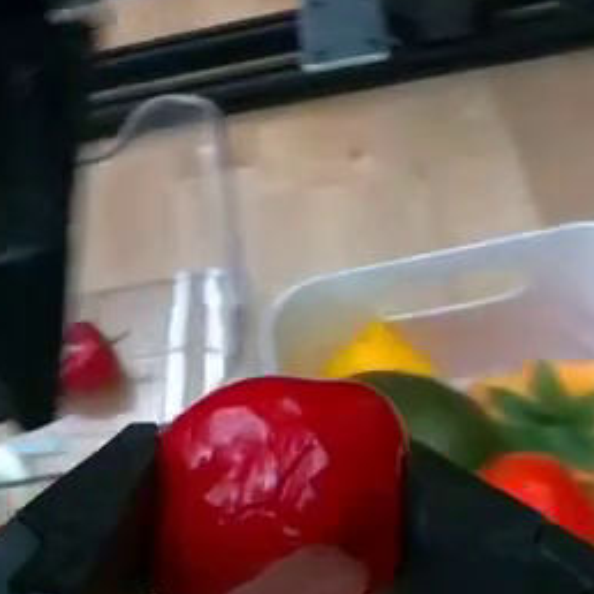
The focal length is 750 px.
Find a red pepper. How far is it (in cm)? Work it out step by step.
Position in the image: (286, 450)
Endpoints: (160, 504), (399, 514)
Span in the image = √((399 - 160)² + (514 - 504)²) = 239 px
Real span ≈ 2.8 cm
Distance = focal length × real span / span in the image = 750 × 2.8 / 239 = 8.8 cm
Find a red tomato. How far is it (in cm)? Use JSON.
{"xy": [530, 475], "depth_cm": 17.7}
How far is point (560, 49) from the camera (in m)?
0.43
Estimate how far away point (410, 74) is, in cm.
44.7
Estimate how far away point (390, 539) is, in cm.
8.7
